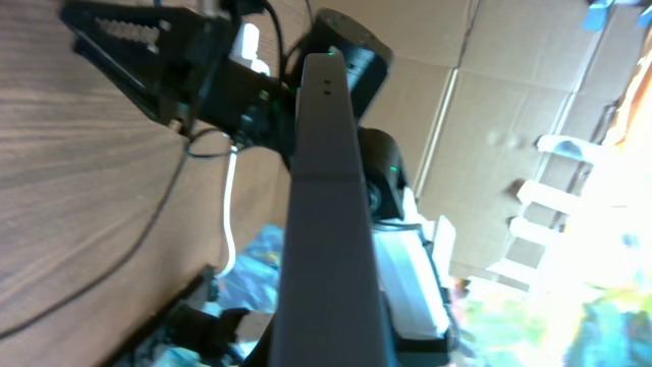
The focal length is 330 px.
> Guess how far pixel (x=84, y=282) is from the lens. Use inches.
15.2 in
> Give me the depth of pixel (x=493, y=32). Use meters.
0.859 m
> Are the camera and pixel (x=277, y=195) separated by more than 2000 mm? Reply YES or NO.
NO
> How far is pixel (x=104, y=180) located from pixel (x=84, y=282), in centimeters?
12.4 cm
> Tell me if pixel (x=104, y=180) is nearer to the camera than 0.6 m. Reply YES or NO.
YES
